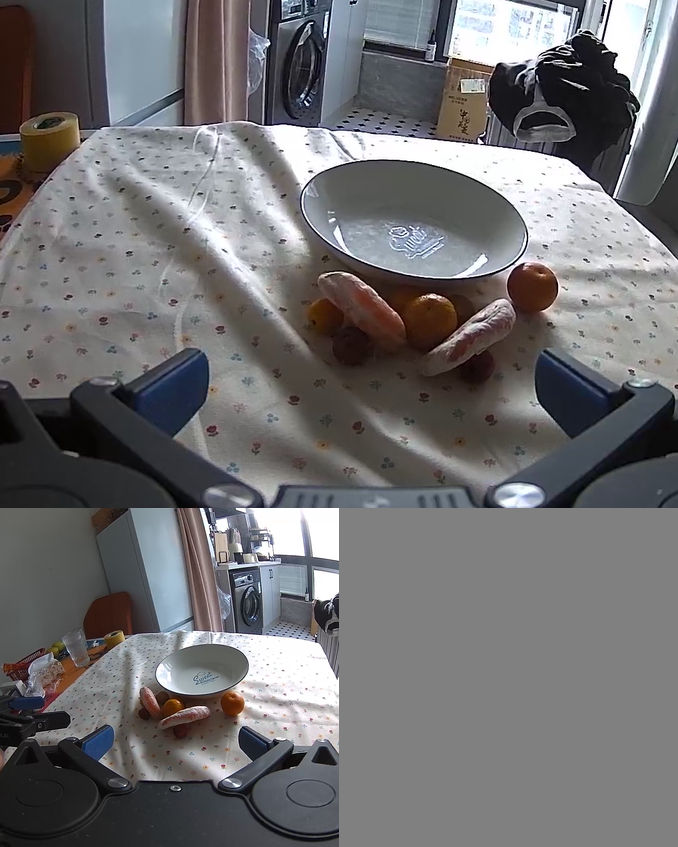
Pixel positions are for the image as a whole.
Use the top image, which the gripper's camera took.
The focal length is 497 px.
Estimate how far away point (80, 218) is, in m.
0.420
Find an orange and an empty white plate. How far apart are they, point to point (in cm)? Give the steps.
Orange: at (430, 320), depth: about 33.6 cm
Empty white plate: at (413, 216), depth: about 49.3 cm
Difference in the image plane: about 7.6 cm
Depth difference = 49.3 - 33.6 = 15.7 cm
Total distance = sqrt(difference in the image plane^2 + depth difference^2) = sqrt(7.6^2 + 15.7^2) = 17.4 cm
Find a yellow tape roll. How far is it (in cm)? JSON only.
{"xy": [50, 140], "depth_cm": 48.9}
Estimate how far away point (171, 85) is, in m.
1.210
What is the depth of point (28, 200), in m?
0.444
